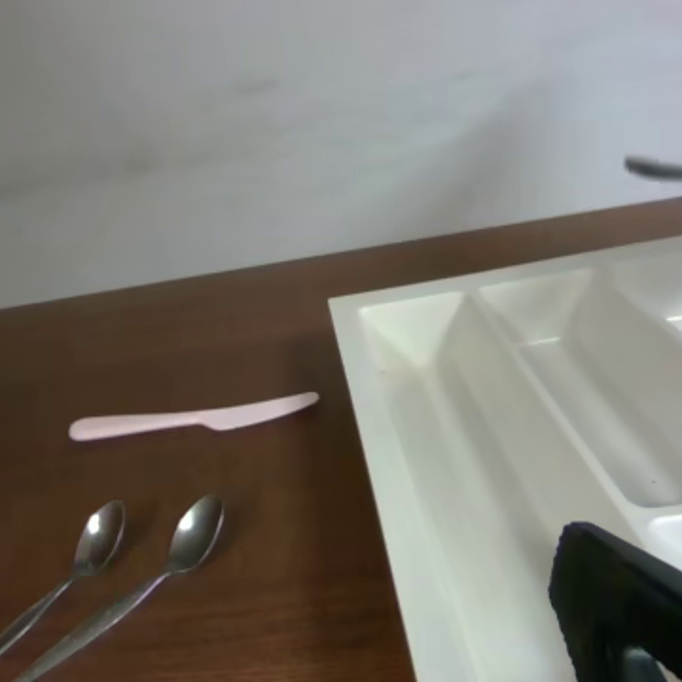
The left/right gap between the gripper fingers and the spoon @ (103, 529) measures 88 mm left.
Measured at the fingertips, my distance to the pale plastic knife is 360 mm.
The forward offset of the spoon @ (103, 529) from the gripper's fingertips along the gripper's pointing direction is 183 mm.
